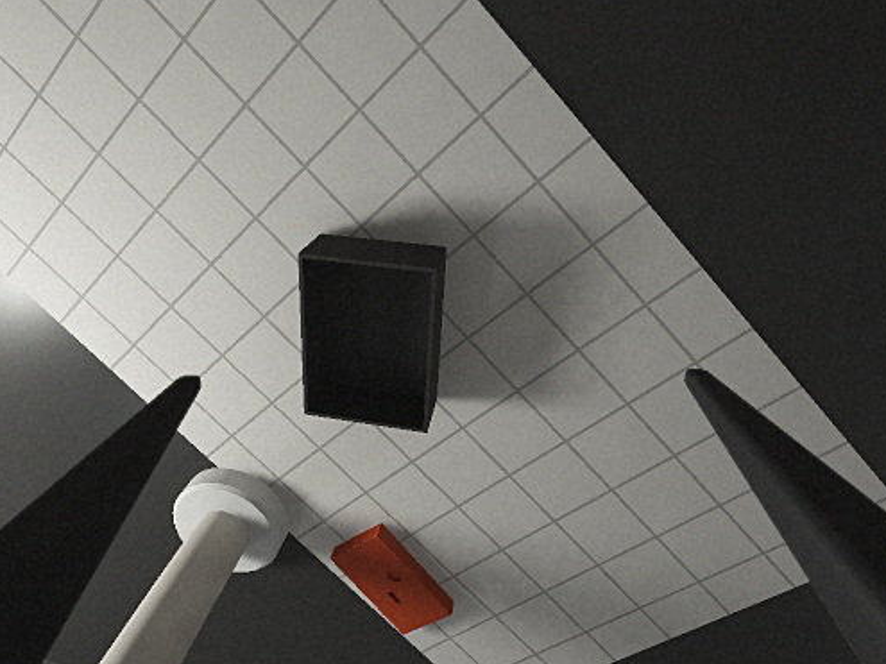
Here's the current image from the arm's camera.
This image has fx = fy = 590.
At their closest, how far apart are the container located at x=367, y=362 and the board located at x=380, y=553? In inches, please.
roughly 5 inches

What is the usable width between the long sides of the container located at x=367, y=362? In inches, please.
roughly 3 inches

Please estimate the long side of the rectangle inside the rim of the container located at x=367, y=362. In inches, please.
roughly 4 inches

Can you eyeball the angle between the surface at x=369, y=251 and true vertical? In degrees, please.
roughly 0°

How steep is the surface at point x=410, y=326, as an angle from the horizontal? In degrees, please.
roughly 0°

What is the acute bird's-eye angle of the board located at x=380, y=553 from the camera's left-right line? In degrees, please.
roughly 52°

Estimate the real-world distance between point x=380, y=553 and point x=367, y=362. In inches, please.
roughly 6 inches

